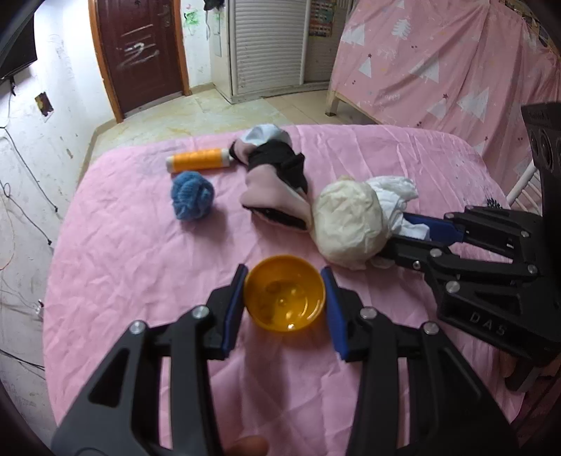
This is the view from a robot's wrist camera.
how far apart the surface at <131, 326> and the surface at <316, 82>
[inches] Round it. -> 100 in
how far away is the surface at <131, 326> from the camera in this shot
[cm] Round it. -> 6 cm
